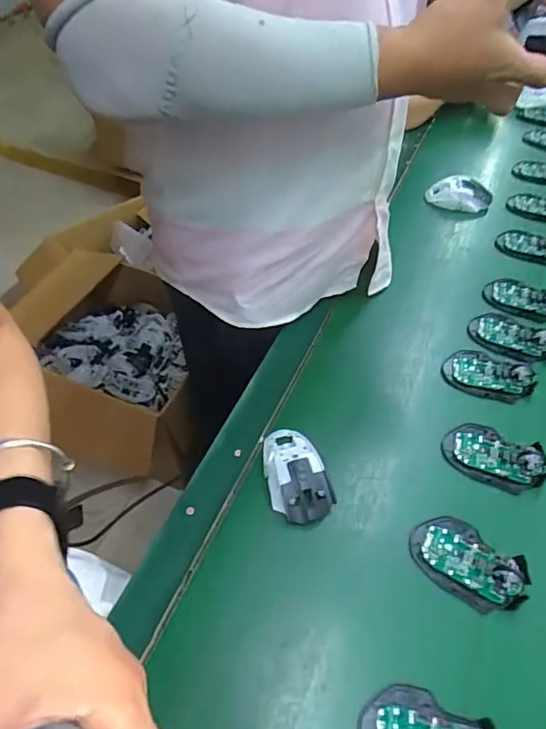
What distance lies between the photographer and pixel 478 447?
23.10 inches

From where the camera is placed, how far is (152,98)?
0.38 meters

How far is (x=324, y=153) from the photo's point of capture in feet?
1.64

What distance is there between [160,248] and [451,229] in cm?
51.1

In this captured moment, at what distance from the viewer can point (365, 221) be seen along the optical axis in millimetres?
639

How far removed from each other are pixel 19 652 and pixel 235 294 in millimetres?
508

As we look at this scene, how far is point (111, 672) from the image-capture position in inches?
7.91

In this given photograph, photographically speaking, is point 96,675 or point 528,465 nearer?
point 96,675

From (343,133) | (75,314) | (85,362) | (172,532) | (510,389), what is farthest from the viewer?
(75,314)

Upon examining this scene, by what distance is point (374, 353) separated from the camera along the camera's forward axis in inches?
26.67

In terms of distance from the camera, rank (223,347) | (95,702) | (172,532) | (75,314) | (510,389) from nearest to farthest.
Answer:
(95,702), (172,532), (510,389), (223,347), (75,314)

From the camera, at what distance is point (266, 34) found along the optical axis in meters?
0.40

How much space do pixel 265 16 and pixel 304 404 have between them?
1.456 ft

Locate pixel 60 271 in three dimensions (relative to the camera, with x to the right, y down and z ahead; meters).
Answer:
(-0.695, -0.305, 1.595)

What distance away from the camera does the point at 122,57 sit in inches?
14.86

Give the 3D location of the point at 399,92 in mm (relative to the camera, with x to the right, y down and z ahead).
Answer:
(114, -245, 438)

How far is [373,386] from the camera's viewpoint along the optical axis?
660mm

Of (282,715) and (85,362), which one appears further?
(85,362)

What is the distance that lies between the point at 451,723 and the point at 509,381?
1.306 feet

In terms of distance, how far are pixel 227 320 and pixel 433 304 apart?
32.3 cm

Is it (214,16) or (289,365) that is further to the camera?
(289,365)

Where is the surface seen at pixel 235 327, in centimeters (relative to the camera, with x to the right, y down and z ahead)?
(-5.2, -5.2, 68.5)

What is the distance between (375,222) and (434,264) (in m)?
0.21
